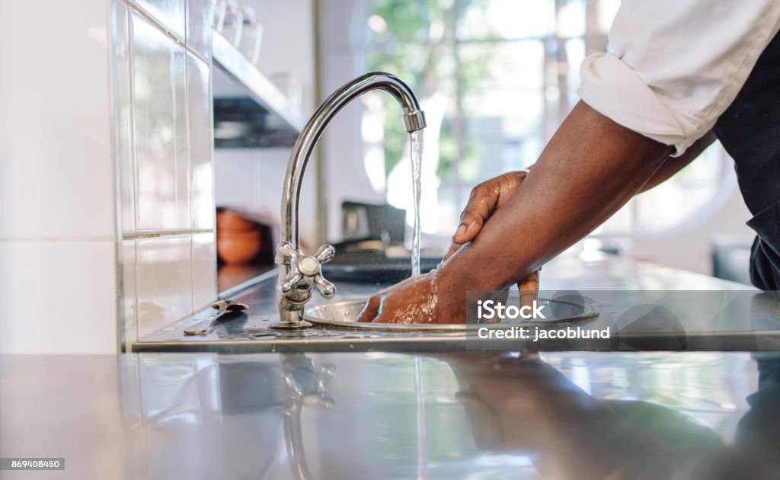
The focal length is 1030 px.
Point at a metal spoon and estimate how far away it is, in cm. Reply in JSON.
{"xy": [215, 317], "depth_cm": 111.2}
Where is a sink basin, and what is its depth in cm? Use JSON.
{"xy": [355, 307], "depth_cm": 129.7}
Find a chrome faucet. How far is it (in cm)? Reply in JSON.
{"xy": [290, 245], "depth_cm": 104.9}
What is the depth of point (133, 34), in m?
1.015
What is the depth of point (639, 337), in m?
0.987
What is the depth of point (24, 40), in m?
0.979
